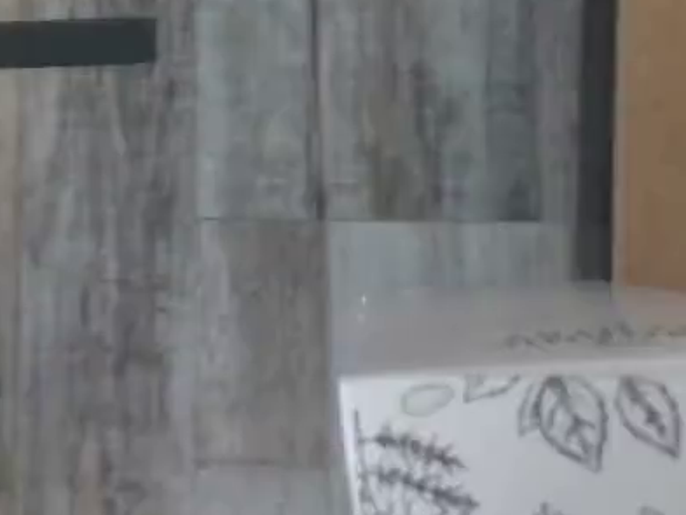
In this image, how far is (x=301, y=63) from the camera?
41.2cm

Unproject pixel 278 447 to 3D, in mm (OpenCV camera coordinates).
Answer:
(-25, 75, 417)

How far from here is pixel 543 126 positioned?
405 millimetres

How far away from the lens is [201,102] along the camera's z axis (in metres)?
0.415

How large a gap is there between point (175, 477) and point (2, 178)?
0.138m

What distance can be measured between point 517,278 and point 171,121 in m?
0.150

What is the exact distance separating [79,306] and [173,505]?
3.43 inches

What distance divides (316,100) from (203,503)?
0.165 metres

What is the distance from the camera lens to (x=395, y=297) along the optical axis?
41.1 centimetres

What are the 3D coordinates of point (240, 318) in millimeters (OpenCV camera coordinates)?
(-41, 24, 416)

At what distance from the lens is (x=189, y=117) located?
0.415 metres

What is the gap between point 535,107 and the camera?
1.330ft

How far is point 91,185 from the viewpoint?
420 mm

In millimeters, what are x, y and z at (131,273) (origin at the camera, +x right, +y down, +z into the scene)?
(-84, 6, 419)

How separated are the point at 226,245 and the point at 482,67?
12.2 cm

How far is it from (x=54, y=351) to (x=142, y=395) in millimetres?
39

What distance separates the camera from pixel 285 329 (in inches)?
16.34

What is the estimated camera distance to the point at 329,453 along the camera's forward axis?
41.5cm
